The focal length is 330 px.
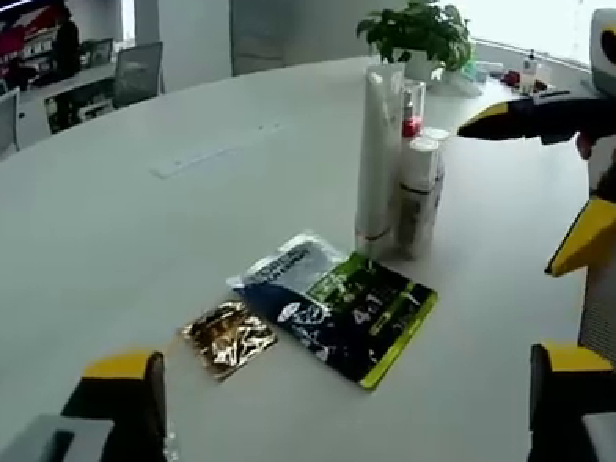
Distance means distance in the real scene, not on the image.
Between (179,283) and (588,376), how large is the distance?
317 mm

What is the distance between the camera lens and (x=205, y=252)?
343 millimetres

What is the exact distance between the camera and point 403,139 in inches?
10.79

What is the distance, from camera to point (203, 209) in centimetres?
40.8

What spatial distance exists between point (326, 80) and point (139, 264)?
902 mm

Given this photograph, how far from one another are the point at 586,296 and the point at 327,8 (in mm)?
2976

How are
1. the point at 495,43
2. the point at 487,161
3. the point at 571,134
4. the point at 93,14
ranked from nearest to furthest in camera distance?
the point at 571,134, the point at 487,161, the point at 495,43, the point at 93,14

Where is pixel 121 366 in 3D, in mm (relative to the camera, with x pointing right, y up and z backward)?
(-60, -44, -88)

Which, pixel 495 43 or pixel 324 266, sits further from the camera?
pixel 495 43

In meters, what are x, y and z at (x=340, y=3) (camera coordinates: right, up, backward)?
(0.229, 1.925, -2.343)

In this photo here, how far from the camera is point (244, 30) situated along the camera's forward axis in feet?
10.141

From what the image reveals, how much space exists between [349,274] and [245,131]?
0.437 metres

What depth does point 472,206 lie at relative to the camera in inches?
15.58

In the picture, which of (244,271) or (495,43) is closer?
(244,271)

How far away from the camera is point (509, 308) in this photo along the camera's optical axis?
25.9 cm

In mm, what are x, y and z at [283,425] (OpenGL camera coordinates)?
(-20, -132, -198)

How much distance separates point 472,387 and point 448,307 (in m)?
0.082

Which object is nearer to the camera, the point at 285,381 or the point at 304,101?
the point at 285,381

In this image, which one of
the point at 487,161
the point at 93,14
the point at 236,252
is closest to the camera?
the point at 236,252

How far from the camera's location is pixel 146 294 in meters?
0.293

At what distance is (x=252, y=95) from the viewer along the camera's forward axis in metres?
0.878

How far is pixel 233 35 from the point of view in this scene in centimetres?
320.5

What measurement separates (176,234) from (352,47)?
268.4cm
